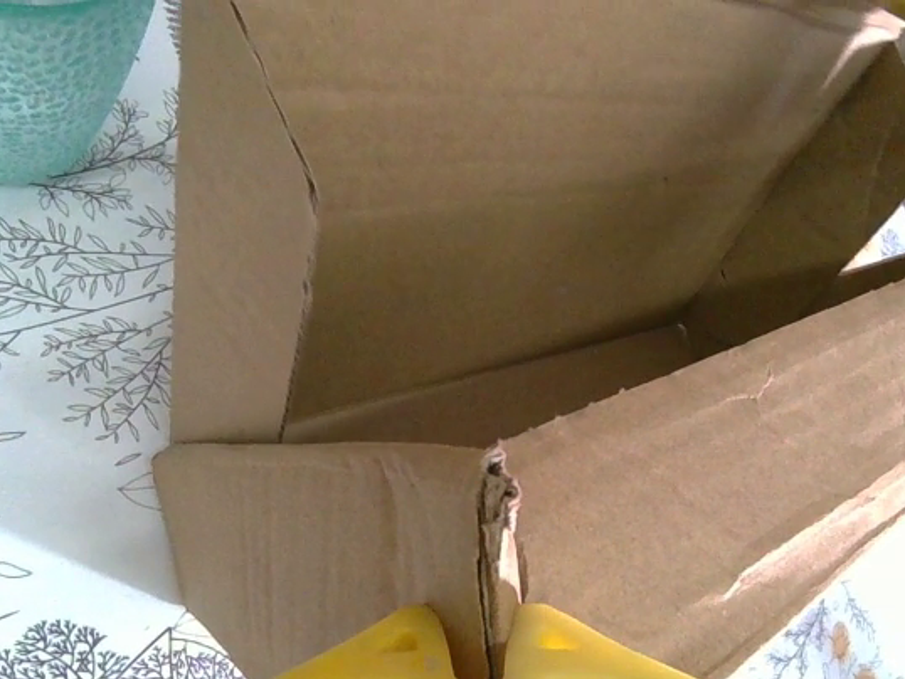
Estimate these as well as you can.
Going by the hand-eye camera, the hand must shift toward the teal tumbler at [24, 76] up.
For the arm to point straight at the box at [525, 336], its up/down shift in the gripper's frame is 27 millimeters down.
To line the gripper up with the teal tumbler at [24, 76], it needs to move 97 millimeters left.
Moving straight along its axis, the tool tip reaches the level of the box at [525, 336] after 202 millimeters.
